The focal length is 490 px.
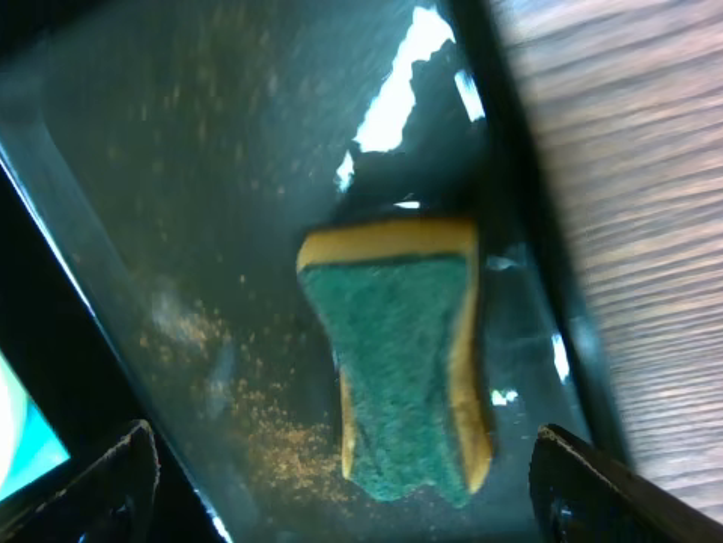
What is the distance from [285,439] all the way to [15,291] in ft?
0.40

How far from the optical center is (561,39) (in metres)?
0.14

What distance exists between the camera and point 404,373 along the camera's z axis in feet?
0.51

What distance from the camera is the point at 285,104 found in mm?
158

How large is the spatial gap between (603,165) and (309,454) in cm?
15.7

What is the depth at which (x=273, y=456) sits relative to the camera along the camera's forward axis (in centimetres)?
21.2

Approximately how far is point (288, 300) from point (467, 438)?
0.08 m

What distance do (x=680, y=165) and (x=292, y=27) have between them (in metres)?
0.12

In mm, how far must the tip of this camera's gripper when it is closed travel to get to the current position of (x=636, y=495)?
50

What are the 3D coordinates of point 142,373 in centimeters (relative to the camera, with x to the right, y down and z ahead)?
(-9.5, 4.4, 20.8)

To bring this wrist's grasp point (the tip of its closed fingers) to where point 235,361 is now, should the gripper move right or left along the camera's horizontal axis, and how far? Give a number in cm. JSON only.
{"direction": "left", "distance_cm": 4.7}

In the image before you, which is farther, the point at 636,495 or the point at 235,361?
the point at 235,361

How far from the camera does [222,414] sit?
209 mm

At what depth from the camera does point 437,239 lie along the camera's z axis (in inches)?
5.85

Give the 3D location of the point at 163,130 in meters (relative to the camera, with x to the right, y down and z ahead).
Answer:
(-0.070, -0.049, 0.168)

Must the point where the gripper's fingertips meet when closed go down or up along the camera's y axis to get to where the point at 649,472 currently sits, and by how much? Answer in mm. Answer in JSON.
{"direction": "down", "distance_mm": 41}

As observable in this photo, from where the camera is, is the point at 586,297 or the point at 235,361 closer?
the point at 586,297

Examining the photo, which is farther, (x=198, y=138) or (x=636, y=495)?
(x=198, y=138)

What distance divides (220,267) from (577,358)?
13.3 cm

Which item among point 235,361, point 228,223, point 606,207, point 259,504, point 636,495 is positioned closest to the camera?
point 636,495

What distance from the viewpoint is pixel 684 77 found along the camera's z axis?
14.0cm

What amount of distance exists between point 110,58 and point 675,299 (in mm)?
205

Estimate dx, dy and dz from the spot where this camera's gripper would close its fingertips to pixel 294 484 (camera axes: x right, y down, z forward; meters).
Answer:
(-0.026, 0.060, 0.121)

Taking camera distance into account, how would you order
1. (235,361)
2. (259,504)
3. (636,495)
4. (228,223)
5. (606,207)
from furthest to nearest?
(259,504) → (235,361) → (228,223) → (606,207) → (636,495)

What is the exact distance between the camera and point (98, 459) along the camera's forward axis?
74mm

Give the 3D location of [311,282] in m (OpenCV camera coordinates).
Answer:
(-0.016, 0.003, 0.150)

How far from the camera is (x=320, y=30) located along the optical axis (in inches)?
5.85
